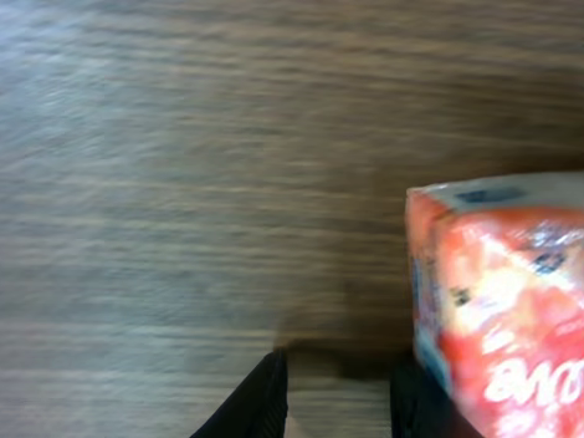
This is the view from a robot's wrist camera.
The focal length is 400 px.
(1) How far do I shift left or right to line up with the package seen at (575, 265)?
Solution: right: 3.7 cm
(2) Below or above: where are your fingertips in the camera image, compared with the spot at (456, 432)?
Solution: above
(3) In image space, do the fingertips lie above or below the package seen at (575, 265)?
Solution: below
